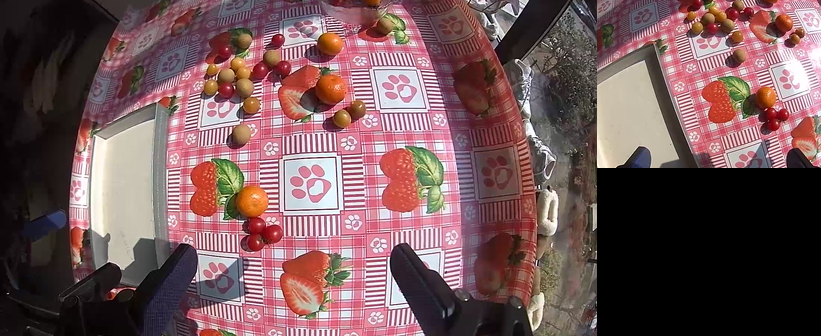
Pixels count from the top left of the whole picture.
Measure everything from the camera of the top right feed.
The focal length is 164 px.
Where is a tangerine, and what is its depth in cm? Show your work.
Pixel: (765, 97)
Endpoints: (758, 106), (772, 89)
Span in pixels = sqrt((772 - 758)**2 + (106 - 89)**2) = 22 px
True span ~ 3.8 cm
Depth = focal length * true span / span in pixels = 164 * 3.8 / 22 = 28.3 cm
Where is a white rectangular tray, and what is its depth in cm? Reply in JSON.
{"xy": [615, 111], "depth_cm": 29.1}
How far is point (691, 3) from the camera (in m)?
0.325
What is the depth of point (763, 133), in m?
0.283
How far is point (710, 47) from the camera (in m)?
0.308
